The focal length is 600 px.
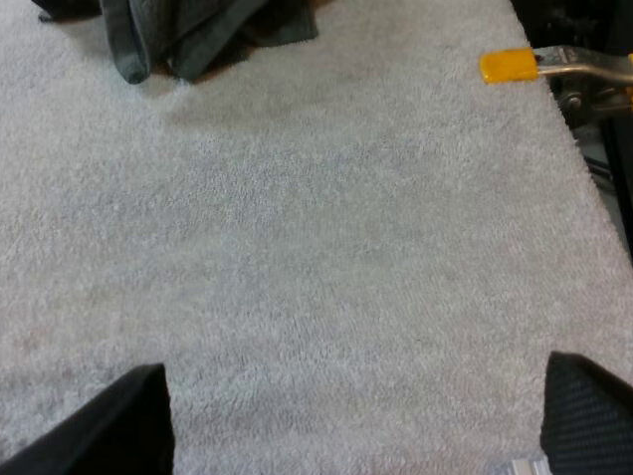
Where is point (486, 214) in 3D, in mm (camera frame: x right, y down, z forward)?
(86, -12, 309)

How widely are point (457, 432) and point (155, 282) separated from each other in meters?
0.158

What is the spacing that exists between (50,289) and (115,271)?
3.3 centimetres

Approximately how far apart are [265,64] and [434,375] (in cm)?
22.4

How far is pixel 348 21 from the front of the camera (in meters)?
0.400

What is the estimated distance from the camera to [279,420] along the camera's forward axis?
25.9 centimetres

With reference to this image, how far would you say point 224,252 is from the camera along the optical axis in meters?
0.307

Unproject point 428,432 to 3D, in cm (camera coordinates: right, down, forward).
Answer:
(4.7, 8.1, 25.2)

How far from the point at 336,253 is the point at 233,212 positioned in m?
0.062

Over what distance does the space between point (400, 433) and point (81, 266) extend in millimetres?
179

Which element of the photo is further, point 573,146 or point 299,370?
point 573,146

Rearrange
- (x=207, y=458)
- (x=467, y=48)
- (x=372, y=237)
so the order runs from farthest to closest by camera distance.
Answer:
(x=467, y=48) → (x=372, y=237) → (x=207, y=458)

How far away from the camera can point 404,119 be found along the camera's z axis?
347 mm

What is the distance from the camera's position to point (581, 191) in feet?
1.025

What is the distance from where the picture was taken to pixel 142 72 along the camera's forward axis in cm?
36.2

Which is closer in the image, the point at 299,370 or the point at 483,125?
the point at 299,370

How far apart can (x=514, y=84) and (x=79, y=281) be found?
26.2cm

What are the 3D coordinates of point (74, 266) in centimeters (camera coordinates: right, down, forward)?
(-12.3, 1.5, 31.2)

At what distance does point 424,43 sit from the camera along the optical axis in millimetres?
381

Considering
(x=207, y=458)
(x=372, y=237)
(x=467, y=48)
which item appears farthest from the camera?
(x=467, y=48)

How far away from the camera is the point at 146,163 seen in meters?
0.347

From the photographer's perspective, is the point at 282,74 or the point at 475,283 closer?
the point at 475,283

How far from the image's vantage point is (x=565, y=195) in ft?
1.022
